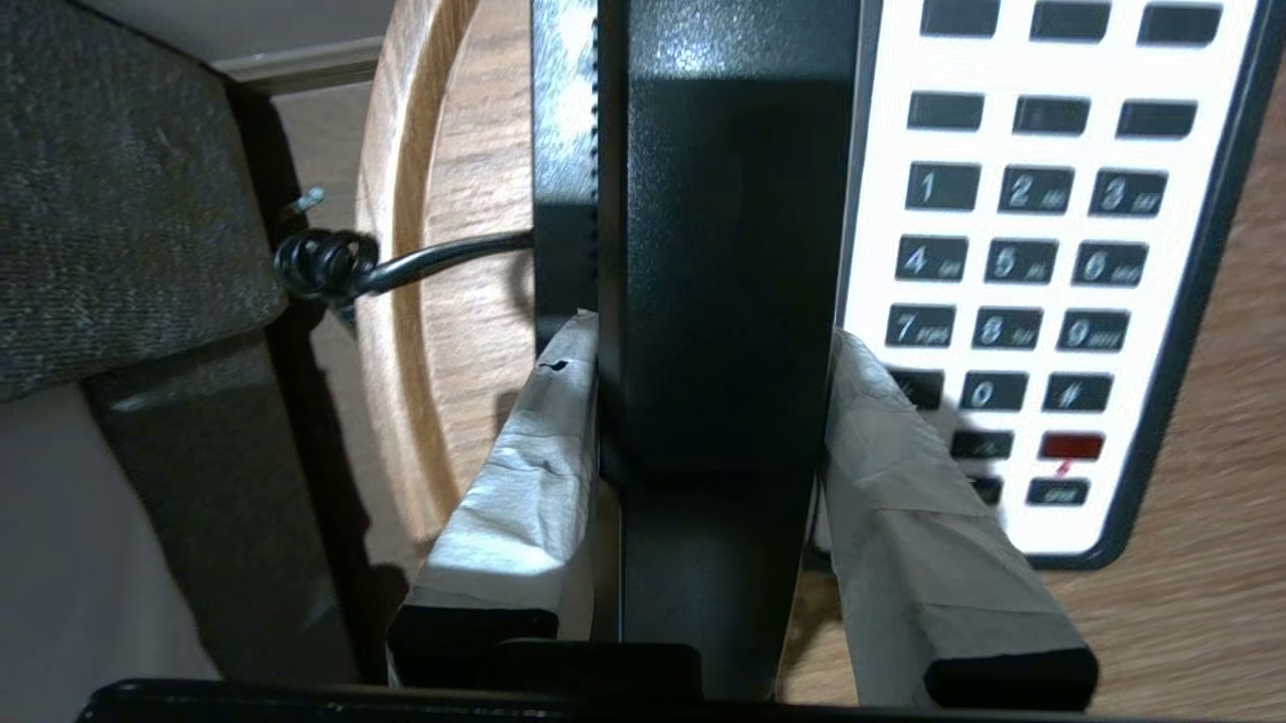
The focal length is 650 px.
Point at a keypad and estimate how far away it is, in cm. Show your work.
Position in the image: (1016, 250)
Edge pixels: (988, 262), (1053, 262)
Apparent span = 1053 - 988 = 65 px
Real span ≈ 1.5 cm
Depth = focal length × real span / apparent span = 650 × 1.5 / 65 = 15.0 cm
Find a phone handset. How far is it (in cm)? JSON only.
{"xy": [718, 270], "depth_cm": 10.9}
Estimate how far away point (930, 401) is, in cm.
15.3
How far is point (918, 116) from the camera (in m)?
0.132
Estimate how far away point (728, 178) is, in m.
0.106
